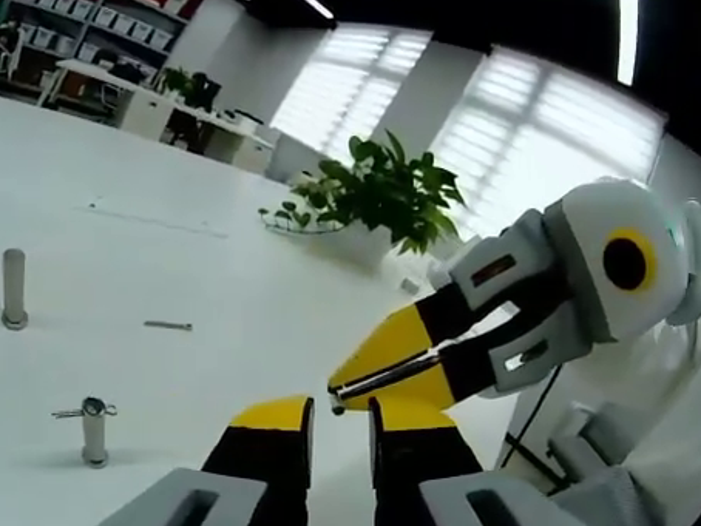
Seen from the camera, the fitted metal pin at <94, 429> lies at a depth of 0.1 m.
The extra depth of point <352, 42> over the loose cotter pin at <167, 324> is 3.1 m.
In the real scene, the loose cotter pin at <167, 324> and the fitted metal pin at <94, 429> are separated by 0.2 m, point to point.
